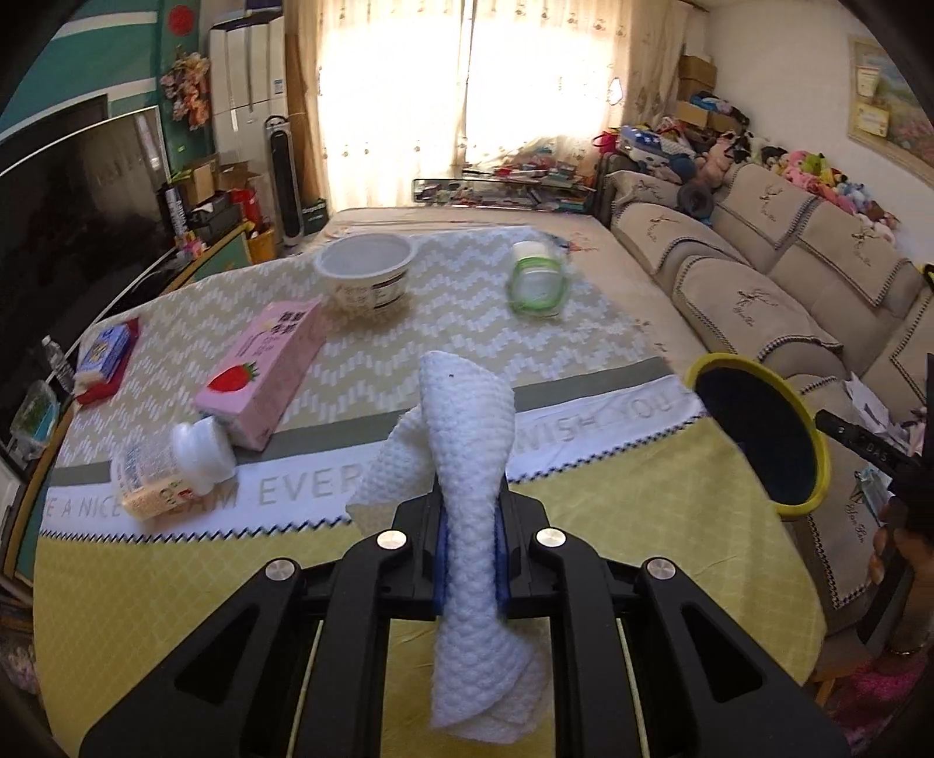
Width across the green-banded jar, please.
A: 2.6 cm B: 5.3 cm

B

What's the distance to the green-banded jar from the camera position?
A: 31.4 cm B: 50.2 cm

A

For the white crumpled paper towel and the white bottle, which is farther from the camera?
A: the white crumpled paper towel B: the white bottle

B

